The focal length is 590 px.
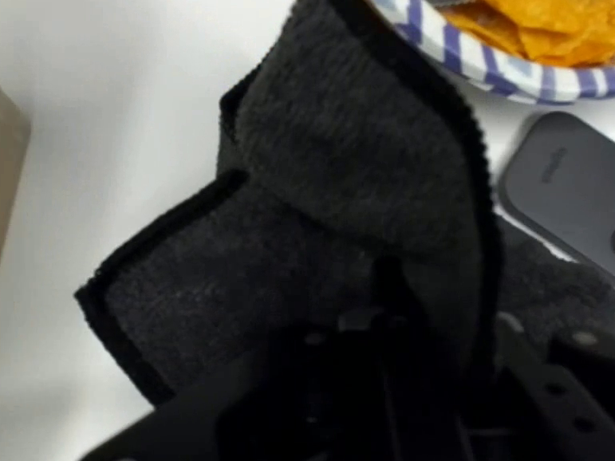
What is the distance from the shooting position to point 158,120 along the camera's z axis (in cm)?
20.7

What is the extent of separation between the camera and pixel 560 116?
0.219 metres

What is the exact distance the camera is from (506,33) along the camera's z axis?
8.47 inches

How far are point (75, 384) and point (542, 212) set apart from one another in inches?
6.63

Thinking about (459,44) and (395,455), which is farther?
(459,44)

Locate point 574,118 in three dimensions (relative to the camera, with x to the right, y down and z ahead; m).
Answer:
(0.099, -0.042, 0.220)

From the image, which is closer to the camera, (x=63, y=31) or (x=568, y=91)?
(x=568, y=91)

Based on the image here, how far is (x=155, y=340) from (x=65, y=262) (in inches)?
2.50

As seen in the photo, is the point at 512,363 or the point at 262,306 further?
the point at 262,306

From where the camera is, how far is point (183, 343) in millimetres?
148

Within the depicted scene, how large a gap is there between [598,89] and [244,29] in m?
0.124

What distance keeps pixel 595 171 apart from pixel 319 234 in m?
0.128

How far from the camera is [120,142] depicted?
0.669 ft

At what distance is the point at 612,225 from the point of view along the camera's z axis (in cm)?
21.1

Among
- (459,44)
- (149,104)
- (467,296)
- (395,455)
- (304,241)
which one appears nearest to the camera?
(395,455)

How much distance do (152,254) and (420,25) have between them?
11.0cm

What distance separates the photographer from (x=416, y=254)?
12.0cm

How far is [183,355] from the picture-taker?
14.8cm

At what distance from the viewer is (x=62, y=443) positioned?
0.180 meters

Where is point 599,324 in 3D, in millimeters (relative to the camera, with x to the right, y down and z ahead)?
(74, 24, 150)

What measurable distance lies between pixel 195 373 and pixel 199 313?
0.016 m

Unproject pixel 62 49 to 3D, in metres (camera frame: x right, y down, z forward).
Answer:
(-0.088, -0.065, 0.209)

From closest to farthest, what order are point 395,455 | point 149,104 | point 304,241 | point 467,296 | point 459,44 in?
1. point 395,455
2. point 467,296
3. point 304,241
4. point 459,44
5. point 149,104
